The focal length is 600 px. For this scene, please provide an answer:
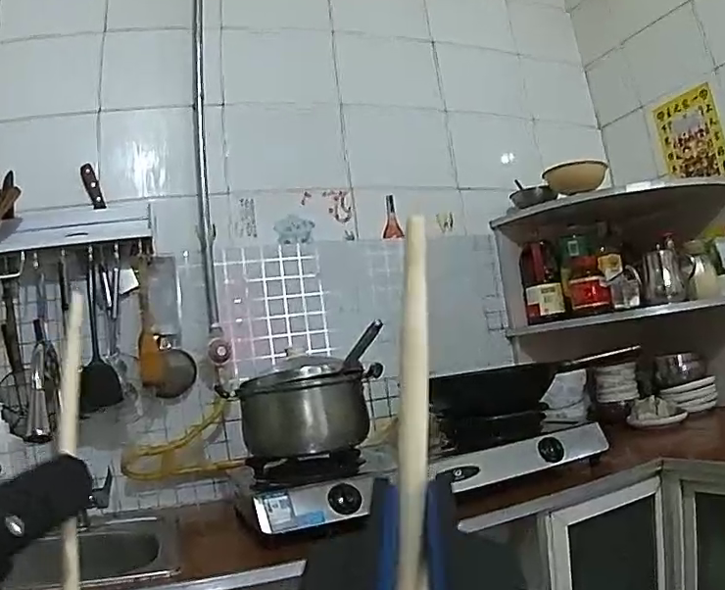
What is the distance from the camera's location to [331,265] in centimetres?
156.4

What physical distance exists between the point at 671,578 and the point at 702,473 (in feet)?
0.87

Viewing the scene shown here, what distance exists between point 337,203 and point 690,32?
47.70 inches

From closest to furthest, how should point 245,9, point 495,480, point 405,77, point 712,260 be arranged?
point 495,480 < point 712,260 < point 245,9 < point 405,77

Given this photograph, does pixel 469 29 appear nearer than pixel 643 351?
No

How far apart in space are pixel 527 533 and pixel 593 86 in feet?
5.37

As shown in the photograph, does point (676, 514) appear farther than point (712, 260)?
No

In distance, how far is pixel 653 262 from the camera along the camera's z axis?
1.48 m

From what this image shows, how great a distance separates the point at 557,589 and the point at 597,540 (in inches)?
5.08

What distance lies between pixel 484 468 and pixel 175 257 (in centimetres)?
87.3

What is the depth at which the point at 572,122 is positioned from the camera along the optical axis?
195.3 centimetres

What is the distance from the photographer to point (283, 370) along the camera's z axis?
107.2cm

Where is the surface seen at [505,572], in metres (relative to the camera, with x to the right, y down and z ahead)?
(0.021, 0.042, 0.083)

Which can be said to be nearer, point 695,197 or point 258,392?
point 258,392

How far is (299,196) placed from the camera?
156.2cm

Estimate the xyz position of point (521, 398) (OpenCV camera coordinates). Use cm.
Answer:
(33.2, 21.5, 122.0)

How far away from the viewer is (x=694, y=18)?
4.968 feet

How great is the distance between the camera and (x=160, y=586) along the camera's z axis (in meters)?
0.76

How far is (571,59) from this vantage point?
2.00 meters

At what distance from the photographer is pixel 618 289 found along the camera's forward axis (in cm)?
152.1

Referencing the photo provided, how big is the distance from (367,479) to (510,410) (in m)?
0.39

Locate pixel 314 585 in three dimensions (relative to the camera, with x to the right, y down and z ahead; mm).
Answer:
(-8, 44, 84)

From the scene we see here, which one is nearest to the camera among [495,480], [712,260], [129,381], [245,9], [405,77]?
[495,480]
